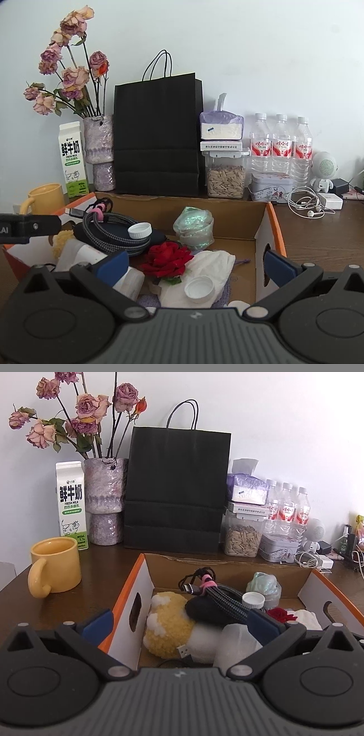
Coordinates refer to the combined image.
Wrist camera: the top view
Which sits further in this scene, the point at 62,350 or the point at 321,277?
the point at 321,277

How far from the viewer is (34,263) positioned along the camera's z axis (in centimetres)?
23.0

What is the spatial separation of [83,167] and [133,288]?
0.532 m

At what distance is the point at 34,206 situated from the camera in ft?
1.303

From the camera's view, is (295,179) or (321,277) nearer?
(321,277)

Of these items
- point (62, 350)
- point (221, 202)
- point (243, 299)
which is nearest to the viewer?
point (62, 350)

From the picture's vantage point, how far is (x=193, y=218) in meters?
0.303

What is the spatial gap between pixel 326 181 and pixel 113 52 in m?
0.838

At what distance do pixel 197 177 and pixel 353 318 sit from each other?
514 millimetres

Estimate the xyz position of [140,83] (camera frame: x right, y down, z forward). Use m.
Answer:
(-0.122, -0.284, 0.542)

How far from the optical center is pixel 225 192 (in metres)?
0.534

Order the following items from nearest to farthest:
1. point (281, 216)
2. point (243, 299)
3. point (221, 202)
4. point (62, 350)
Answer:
point (62, 350) < point (243, 299) < point (221, 202) < point (281, 216)

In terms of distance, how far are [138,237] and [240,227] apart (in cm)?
17.0

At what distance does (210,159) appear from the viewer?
1.701 ft

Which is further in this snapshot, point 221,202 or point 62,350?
point 221,202

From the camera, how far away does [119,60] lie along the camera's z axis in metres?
0.629

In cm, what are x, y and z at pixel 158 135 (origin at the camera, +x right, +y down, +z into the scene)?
(-6.5, -12.5, 55.1)

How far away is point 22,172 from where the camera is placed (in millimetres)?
912

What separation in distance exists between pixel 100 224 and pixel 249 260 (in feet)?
0.690

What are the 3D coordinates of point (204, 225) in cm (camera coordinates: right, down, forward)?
(3.2, 6.3, 29.9)

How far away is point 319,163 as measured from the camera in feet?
1.643

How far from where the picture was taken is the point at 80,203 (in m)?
0.354

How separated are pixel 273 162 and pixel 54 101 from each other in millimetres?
688
